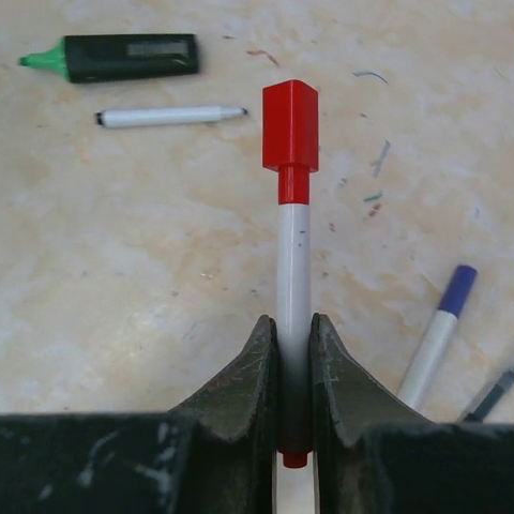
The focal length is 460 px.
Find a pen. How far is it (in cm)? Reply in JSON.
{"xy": [117, 118], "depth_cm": 26.0}
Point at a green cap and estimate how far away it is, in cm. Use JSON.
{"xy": [48, 59], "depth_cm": 25.5}
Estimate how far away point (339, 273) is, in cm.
26.7
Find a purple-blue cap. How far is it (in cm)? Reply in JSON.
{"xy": [452, 304], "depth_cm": 26.2}
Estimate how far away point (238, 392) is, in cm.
8.5
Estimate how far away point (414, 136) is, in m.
0.284
